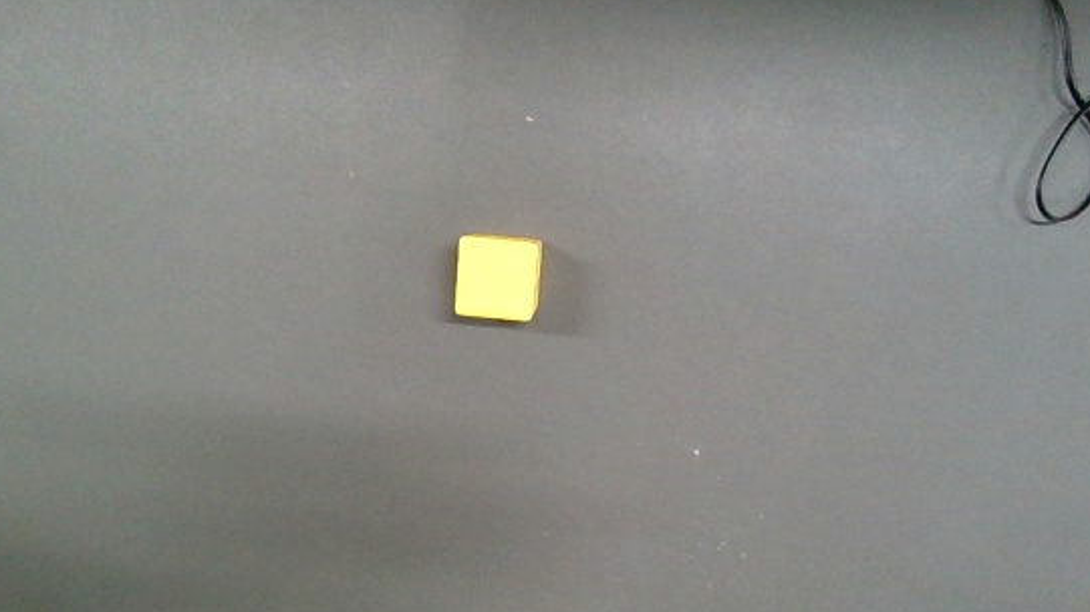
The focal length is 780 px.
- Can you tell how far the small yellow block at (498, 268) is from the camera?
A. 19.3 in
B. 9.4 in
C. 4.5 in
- A. 19.3 in
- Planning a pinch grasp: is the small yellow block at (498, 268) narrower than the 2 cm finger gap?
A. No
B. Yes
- A. No
